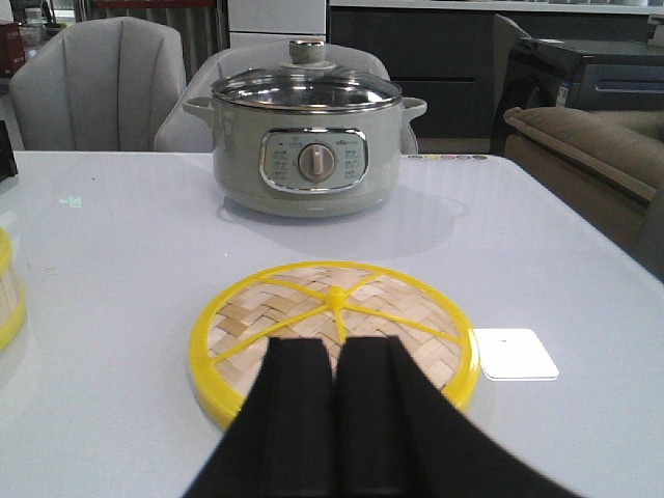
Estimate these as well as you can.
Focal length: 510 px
Query: How far does pixel x=477, y=272 lie from the point of view of this shot? Give it in inches. A rough figure will do. Digits only.
Result: 21
Query: is pixel x=355, y=123 nearer to camera compared to pixel x=442, y=315
Result: nope
Query: How far does pixel x=112, y=74 lie from the point of view of this shot? Give it in inches. A rough figure will do. Digits only.
Result: 54
Query: is the camera less than 20 in away from pixel x=73, y=366
Result: yep
Query: Estimate how far pixel x=477, y=272 lies from pixel x=355, y=123 in the physical scene. Give it in inches. A rough figure will do. Digits only.
Result: 8
Query: How far back from the lens is pixel x=591, y=391? Give it in inches. A rough figure will do. Digits only.
Result: 15
Query: Say the depth of pixel x=238, y=321. Give it in inches. A rough figure will do. Digits only.
Result: 16
